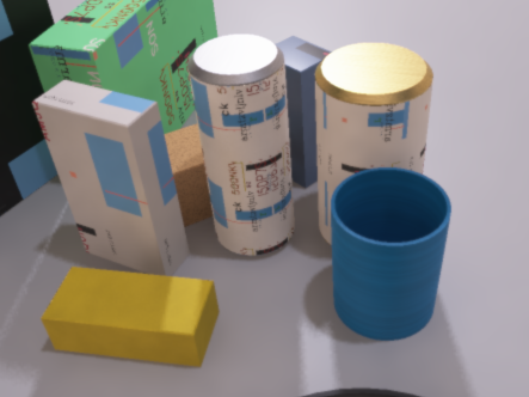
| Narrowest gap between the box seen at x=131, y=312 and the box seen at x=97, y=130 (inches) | 0.8 |
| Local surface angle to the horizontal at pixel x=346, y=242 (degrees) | 89 |
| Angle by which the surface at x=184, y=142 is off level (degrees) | 0 |
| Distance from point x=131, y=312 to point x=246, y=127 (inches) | 4.7 |
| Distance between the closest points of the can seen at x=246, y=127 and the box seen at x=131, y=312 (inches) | 1.8 |
